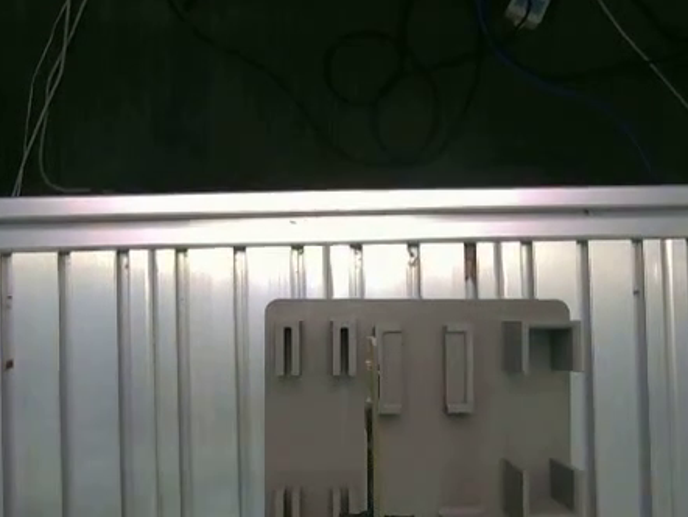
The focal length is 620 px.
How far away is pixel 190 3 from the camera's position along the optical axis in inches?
51.01

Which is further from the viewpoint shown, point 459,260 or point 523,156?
point 523,156

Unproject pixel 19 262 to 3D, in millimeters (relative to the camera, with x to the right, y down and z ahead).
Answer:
(-221, 3, 416)

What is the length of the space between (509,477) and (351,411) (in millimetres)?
112

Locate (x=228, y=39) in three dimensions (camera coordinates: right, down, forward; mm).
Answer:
(-237, -445, 1290)

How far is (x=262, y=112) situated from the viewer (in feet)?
4.183

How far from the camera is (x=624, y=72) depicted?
1.324m

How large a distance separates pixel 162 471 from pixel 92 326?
0.109m

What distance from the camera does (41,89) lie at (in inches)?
49.88

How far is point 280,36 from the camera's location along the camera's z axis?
1.295 metres

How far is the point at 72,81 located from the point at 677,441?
1.254m

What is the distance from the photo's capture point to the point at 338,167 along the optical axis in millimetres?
1270

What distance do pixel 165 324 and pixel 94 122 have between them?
981 mm

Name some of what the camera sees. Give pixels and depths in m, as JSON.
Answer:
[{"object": "grey fixture plate", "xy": [421, 444], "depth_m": 0.407}]

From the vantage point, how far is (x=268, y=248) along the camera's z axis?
1.397 ft

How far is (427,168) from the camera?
1.279 meters

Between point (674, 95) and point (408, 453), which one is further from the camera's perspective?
point (674, 95)

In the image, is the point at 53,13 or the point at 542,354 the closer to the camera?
the point at 542,354
